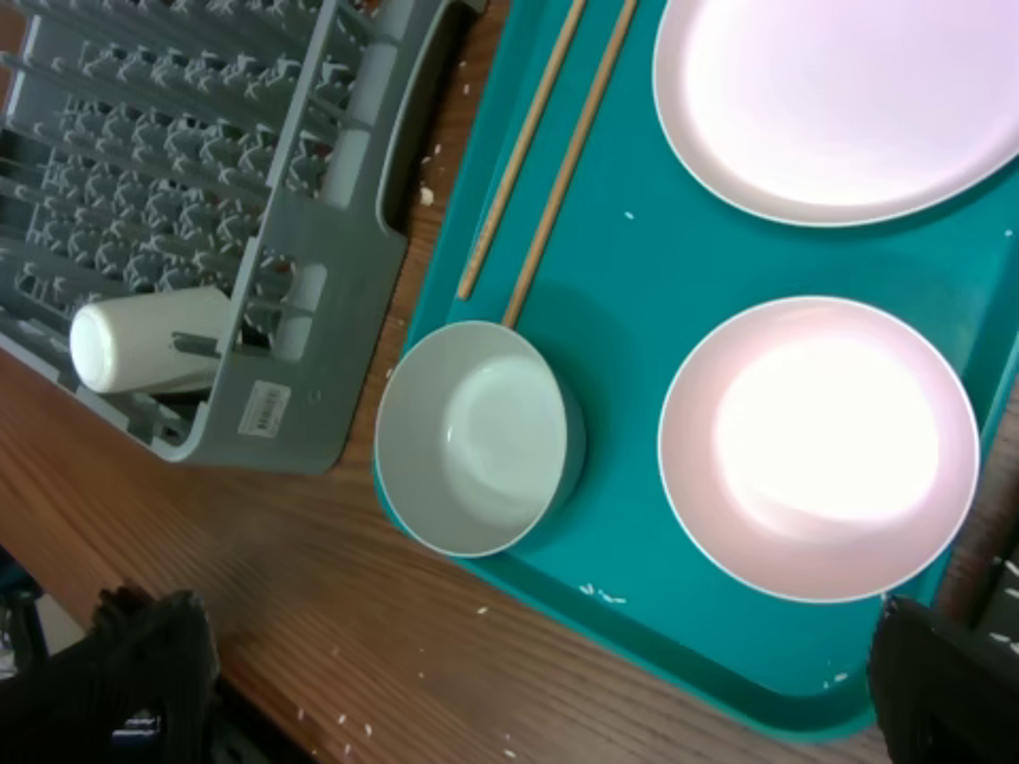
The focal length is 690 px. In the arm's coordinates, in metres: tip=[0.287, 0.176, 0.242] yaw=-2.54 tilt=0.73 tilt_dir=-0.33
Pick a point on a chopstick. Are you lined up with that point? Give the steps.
Chopstick: at (512, 177)
Where the gripper would land if it went straight down: (795, 526)
Gap right in the picture ≈ -0.154 m
Gap up in the picture ≈ 0.197 m
Picture right, in the arm's axes = (cos(yaw), sin(yaw)) = (cos(-2.54), sin(-2.54)) = (-0.824, -0.566)
Picture up, in the arm's axes = (-sin(yaw), cos(yaw)) = (0.566, -0.824)
Move = gap right × picture right + gap up × picture up = -0.154 × (-0.824, -0.566) + 0.197 × (0.566, -0.824) = (0.238, -0.075) m
Goal = tip + move = (0.287, 0.176) + (0.238, -0.075) = (0.525, 0.101) m
Length of the move = √(0.238² + (-0.075)²) = 0.250 m
Lined up (within 0.02 m)? 0.250 ≥ 0.02, so no
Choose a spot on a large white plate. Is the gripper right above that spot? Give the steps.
Large white plate: at (848, 107)
Where the gripper would land if it went straight down: (795, 526)
Gap right in the picture ≈ 0.030 m
Gap up in the picture ≈ 0.190 m
Picture right, in the arm's axes = (cos(yaw), sin(yaw)) = (cos(-2.54), sin(-2.54)) = (-0.824, -0.566)
Picture up, in the arm's axes = (-sin(yaw), cos(yaw)) = (0.566, -0.824)
Move = gap right × picture right + gap up × picture up = 0.030 × (-0.824, -0.566) + 0.190 × (0.566, -0.824) = (0.083, -0.174) m
Goal = tip + move = (0.287, 0.176) + (0.083, -0.174) = (0.370, 0.002) m
Length of the move = √(0.083² + (-0.174)²) = 0.193 m
Lined up (within 0.02 m)? 0.193 ≥ 0.02, so no
